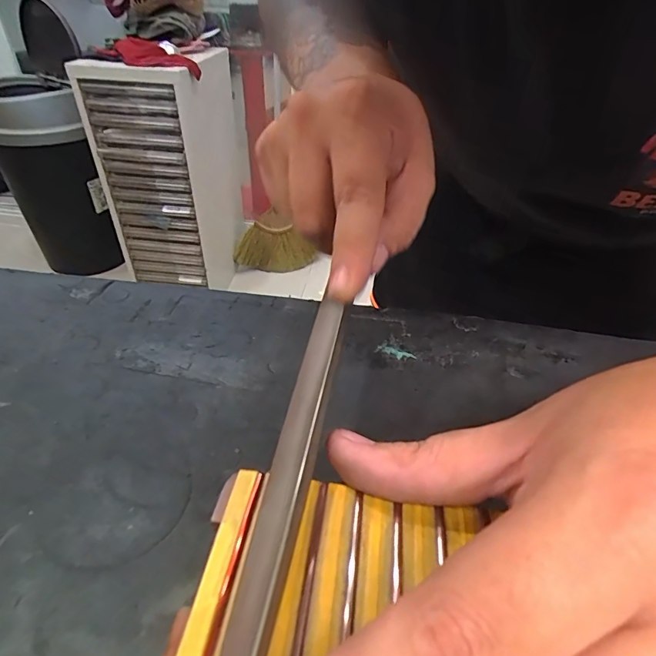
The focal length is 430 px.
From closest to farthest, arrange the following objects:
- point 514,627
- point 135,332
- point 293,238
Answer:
point 514,627, point 135,332, point 293,238

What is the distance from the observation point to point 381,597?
4.15 inches

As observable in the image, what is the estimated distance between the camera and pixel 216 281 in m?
1.459

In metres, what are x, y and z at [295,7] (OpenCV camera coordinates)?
(-0.023, -0.222, 0.295)

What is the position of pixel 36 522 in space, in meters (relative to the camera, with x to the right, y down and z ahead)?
(-0.097, 0.065, 0.141)

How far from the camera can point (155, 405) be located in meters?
0.183

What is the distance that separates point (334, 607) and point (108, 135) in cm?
129.7

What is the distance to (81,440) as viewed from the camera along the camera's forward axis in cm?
16.8

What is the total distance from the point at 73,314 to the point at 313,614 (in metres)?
0.194

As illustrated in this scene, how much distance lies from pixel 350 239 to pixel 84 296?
161 mm

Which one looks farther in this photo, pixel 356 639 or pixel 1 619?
pixel 1 619

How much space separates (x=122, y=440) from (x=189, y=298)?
0.095m

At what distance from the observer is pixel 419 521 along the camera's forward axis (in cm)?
12.1

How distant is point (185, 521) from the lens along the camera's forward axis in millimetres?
145

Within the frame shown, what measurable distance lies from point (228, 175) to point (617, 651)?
1.563 m

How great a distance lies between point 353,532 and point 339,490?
0.013 metres

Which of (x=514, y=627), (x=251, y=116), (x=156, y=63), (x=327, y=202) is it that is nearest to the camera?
(x=514, y=627)

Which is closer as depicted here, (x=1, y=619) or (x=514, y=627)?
(x=514, y=627)

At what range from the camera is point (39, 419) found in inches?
6.79

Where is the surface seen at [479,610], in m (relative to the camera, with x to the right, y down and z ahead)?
(0.025, 0.048, 0.072)

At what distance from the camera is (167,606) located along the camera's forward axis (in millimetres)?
125

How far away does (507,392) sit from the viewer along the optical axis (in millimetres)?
199

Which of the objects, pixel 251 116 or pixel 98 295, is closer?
pixel 98 295
